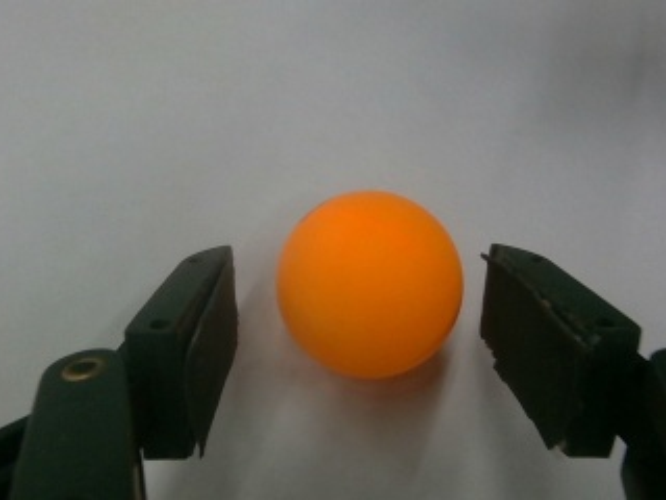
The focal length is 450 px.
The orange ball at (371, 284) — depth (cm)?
Approx. 8.4 centimetres.

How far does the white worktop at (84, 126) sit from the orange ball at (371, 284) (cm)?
Approx. 11.6 centimetres.

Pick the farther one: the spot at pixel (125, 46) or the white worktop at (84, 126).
The spot at pixel (125, 46).

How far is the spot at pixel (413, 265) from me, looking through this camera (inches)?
Approx. 3.4 inches.

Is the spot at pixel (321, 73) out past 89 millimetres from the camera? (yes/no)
Yes.

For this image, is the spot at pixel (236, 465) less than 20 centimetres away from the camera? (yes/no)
Yes.

